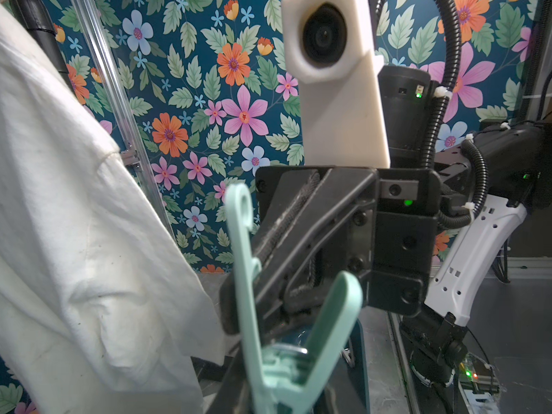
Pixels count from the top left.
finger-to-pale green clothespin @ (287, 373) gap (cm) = 3.6
